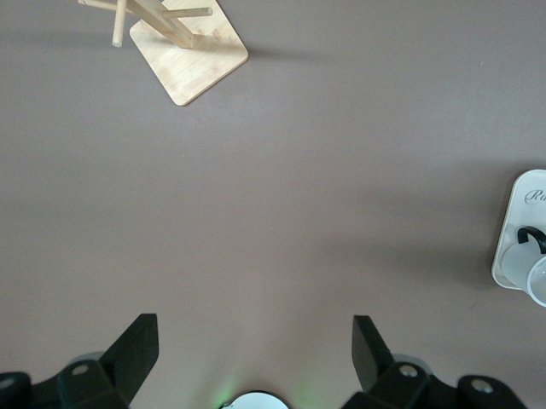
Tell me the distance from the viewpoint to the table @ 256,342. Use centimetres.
approx. 68.7 centimetres
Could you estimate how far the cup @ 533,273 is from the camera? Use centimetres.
approx. 53.5 centimetres
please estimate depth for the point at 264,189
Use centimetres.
approx. 62.5 centimetres
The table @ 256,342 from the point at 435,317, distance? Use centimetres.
approx. 36.1 centimetres
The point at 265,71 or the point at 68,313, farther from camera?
the point at 68,313
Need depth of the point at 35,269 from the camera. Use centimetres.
approx. 70.3 centimetres
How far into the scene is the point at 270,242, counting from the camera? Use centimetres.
approx. 64.3 centimetres
